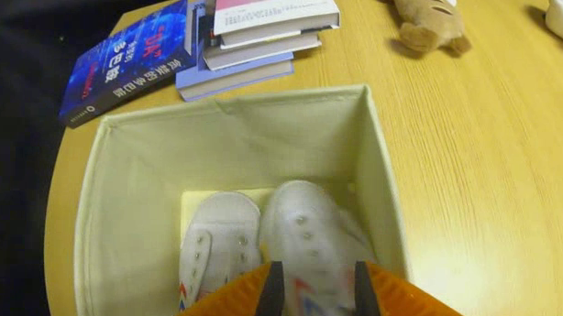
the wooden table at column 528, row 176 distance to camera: 11.4 inches
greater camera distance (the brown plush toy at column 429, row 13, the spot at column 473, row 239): The brown plush toy at column 429, row 13
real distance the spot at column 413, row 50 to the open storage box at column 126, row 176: 16.6 inches
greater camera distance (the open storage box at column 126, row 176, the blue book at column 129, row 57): The blue book
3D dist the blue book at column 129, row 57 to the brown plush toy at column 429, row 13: 17.7 inches
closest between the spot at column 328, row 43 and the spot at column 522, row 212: The spot at column 522, row 212
